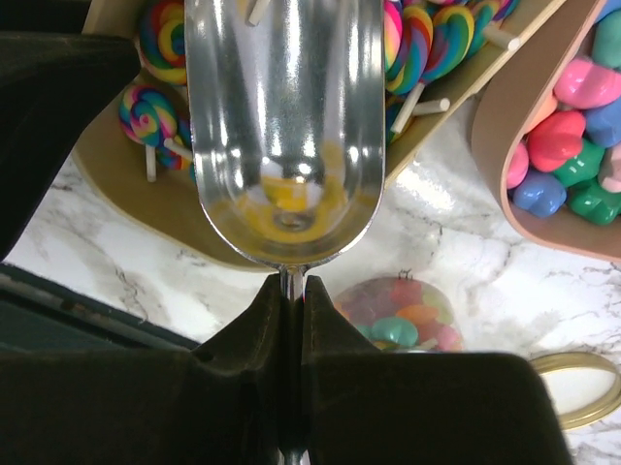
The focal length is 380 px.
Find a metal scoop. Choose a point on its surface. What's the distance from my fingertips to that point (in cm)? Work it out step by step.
Where the fingertips would meet: pixel (297, 285), depth ≈ 14.9 cm
Metal scoop: pixel (286, 116), depth ≈ 11.1 cm
Forward = object depth - fingertip depth = 11.1 - 14.9 = -3.8 cm
Right of the fingertips ≈ -0.2 cm
Down from the fingertips ≈ -5.4 cm
Total distance = √(forward² + right² + down²) = √((-3.8)² + (-0.2)² + (-5.4)²) = 6.6 cm
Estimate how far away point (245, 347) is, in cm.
7.9
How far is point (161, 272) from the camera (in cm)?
21.8
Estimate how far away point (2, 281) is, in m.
0.233
